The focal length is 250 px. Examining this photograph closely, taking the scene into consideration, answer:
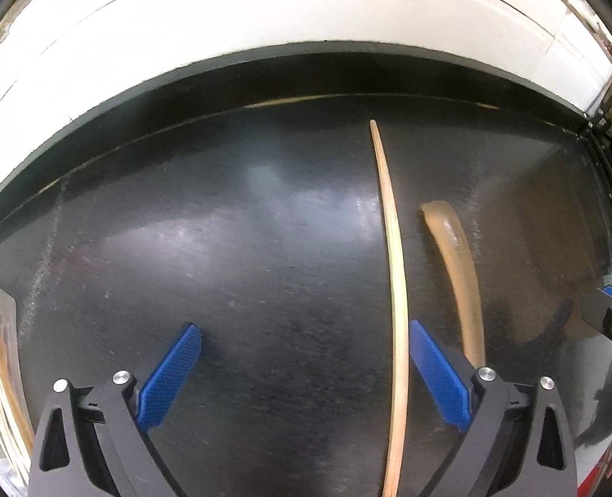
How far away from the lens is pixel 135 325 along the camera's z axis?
4.26 inches

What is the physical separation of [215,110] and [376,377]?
0.185 meters

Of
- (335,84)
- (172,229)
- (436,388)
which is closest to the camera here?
(436,388)

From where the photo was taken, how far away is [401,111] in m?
0.154

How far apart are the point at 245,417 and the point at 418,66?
0.237 meters

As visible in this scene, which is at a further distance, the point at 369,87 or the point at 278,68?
the point at 369,87

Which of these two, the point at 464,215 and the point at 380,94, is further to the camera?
the point at 380,94

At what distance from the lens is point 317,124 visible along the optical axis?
0.484 feet

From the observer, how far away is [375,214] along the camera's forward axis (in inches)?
5.03

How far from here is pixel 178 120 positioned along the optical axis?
14.4cm

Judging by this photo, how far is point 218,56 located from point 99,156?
0.123 m

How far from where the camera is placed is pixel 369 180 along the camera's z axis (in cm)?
13.4

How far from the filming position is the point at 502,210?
0.430ft

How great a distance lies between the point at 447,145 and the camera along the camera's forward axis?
14.6 centimetres

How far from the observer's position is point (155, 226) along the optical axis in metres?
0.126

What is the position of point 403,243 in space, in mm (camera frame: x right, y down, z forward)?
(50, -3, 123)

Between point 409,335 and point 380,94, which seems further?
point 380,94

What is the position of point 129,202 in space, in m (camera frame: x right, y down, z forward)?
(-0.113, -0.030, 0.131)

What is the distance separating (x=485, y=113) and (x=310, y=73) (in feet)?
0.535

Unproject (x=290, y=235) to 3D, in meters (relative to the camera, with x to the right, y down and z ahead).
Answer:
(-0.008, -0.007, 0.124)

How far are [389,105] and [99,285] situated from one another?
22.7cm

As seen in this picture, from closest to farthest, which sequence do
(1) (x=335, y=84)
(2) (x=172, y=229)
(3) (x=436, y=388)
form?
1. (3) (x=436, y=388)
2. (2) (x=172, y=229)
3. (1) (x=335, y=84)

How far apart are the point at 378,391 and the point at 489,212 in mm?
126
